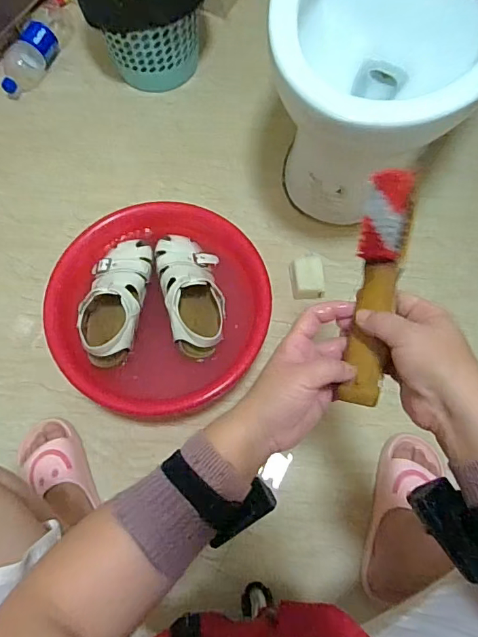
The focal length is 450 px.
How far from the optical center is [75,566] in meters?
0.331

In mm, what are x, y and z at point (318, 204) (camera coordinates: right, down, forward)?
(153, -218, 859)

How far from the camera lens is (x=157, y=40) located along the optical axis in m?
0.896

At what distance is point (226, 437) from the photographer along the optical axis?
376 millimetres

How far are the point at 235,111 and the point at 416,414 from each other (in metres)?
0.857

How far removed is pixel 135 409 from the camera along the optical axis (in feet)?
2.483

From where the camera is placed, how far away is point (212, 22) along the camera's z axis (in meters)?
1.045

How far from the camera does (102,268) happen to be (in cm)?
77.8

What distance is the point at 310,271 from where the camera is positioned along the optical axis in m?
0.837

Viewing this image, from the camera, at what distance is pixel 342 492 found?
29.92 inches

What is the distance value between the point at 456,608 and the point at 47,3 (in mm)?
1316

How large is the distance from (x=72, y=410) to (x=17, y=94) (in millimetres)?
726

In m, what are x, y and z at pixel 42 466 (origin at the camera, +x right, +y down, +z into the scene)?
(-0.310, 0.234, 0.707)

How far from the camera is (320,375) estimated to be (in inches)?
14.63

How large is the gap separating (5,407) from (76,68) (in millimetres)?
783

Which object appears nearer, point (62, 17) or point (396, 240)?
point (396, 240)

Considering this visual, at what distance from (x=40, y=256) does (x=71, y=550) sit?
2.273ft

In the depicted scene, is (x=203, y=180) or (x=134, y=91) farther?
(x=134, y=91)

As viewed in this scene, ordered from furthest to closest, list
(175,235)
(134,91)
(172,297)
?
(134,91), (175,235), (172,297)

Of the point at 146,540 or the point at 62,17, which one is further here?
the point at 62,17

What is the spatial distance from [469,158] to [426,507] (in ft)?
2.797

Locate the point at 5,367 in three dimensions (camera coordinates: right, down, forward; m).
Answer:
(-0.441, 0.092, 0.847)

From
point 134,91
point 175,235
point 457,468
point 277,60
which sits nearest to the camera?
point 457,468
